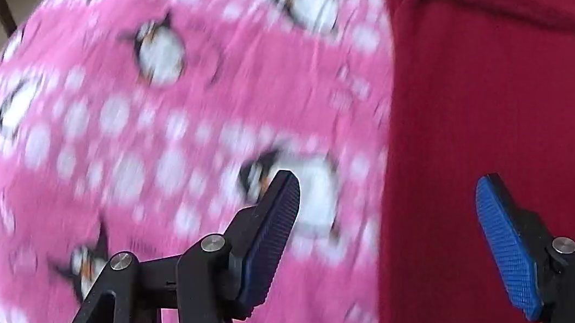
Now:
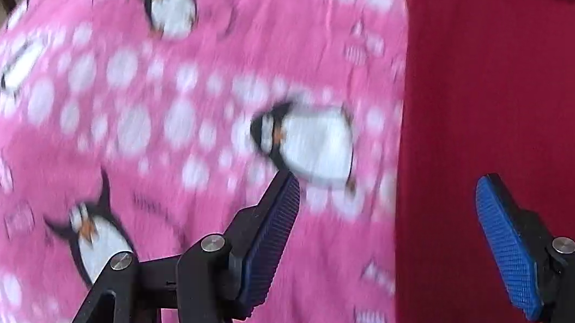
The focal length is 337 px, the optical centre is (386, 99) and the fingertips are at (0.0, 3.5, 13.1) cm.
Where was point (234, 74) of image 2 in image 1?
[222, 123]
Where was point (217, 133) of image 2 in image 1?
[207, 182]
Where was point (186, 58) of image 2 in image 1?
[176, 106]
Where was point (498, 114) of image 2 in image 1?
[484, 154]
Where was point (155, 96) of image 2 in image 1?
[146, 144]
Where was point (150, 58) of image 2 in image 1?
[141, 106]
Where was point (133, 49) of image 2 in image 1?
[125, 96]
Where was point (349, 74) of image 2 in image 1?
[334, 120]
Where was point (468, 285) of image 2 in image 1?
out of view
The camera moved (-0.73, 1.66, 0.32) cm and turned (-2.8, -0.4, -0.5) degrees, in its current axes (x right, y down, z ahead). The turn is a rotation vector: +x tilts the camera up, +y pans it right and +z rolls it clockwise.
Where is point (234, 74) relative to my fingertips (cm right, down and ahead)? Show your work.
In image 1: (222, 123)
Lens distortion: too large to triangulate
Depth ~ 16.2 cm
Right of the camera ~ -7.9 cm
Down from the camera ~ -1.3 cm
From the fingertips = (right, down, depth) - fingertips = (-7.9, -1.3, 16.2) - (0.0, 3.5, 13.1) = (-7.9, -4.8, 3.1) cm
Between the fingers? no
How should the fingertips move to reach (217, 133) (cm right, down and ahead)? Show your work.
In image 1: (207, 182)
Lens distortion: too large to triangulate
Depth ~ 14.3 cm
Right of the camera ~ -7.9 cm
Down from the camera ~ 1.6 cm
From the fingertips = (right, down, depth) - fingertips = (-7.9, 1.6, 14.3) - (0.0, 3.5, 13.1) = (-7.9, -1.9, 1.2) cm
Between the fingers? no
